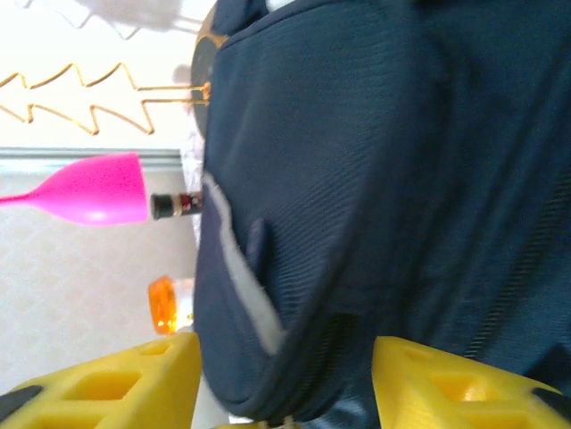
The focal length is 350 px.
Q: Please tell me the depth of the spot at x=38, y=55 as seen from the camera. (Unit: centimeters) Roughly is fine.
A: 48 centimeters
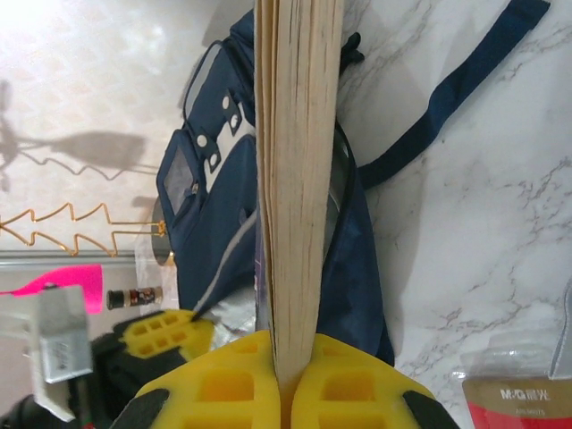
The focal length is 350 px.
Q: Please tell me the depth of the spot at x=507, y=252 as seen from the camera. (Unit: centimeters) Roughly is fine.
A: 22 centimeters
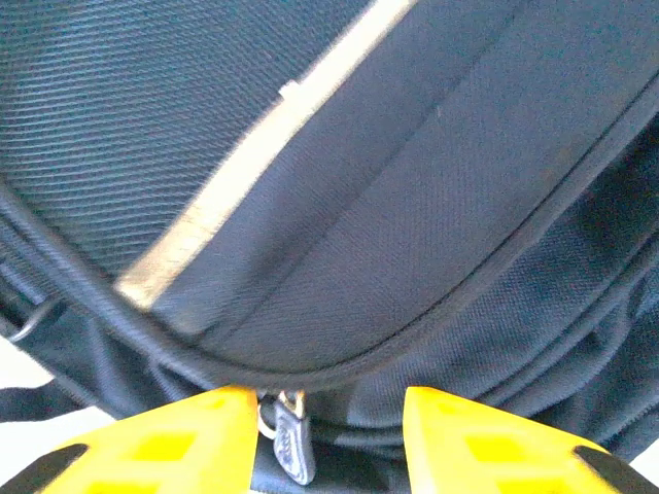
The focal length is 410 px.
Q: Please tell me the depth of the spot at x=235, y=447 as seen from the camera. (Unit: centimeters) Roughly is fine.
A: 8 centimeters
